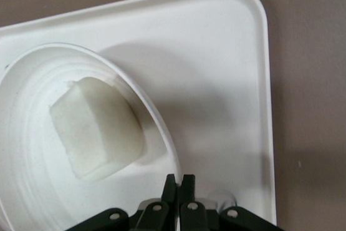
- 4 centimeters wide hole, the bun at pixel (96, 134) pass or not
Answer yes or no.
- No.
- What's the depth of the tray at pixel (213, 55) in this frame?
- About 18.5 centimeters.
